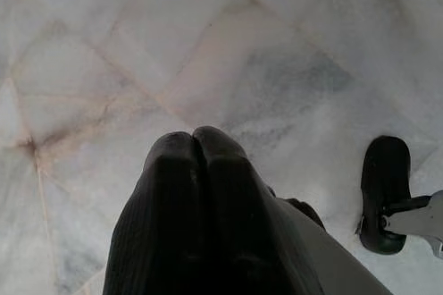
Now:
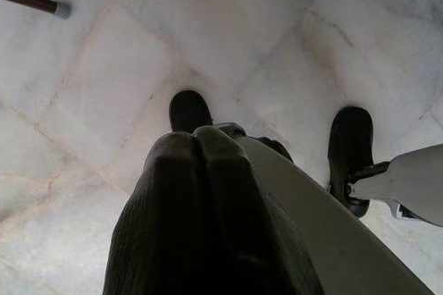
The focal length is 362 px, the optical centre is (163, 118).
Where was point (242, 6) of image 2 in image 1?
out of view
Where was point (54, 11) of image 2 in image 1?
out of view
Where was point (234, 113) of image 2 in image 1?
[293, 43]
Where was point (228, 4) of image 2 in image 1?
out of view
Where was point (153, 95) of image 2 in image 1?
[212, 22]
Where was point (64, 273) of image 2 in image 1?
[113, 197]
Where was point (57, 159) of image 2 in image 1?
[115, 82]
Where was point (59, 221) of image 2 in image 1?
[112, 144]
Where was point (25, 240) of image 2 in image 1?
[78, 161]
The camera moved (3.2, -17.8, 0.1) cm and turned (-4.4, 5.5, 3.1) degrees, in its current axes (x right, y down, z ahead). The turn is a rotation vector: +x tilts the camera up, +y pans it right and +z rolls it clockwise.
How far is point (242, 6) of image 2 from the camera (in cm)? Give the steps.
Same point in image 1: out of view, so can't triangulate
Estimated depth ≈ 60.5 cm
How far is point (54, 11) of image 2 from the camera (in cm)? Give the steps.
Same point in image 1: out of view, so can't triangulate
Estimated depth ≈ 57.9 cm
